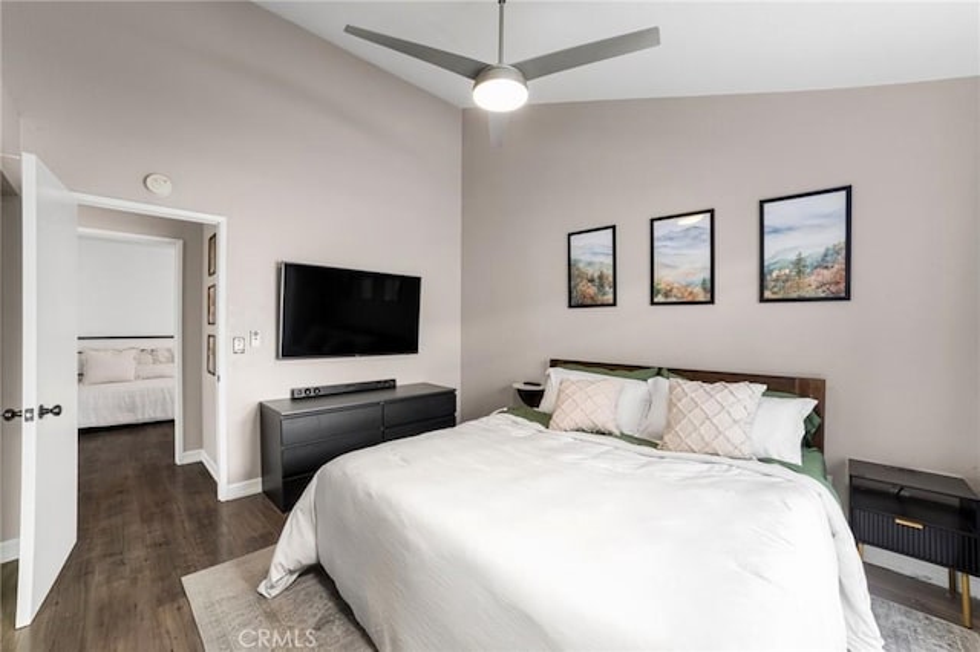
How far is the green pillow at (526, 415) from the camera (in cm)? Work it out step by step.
Endpoints: (506, 408), (549, 424)
True size ≈ 34.7 cm
Size in pixels = sqrt((549 - 506)^2 + (424 - 408)^2) = 46 px
Focal length ≈ 430 px
Distance from the camera = focal length * true size / size in pixels = 430 * 34.7 / 46 = 324.4 cm
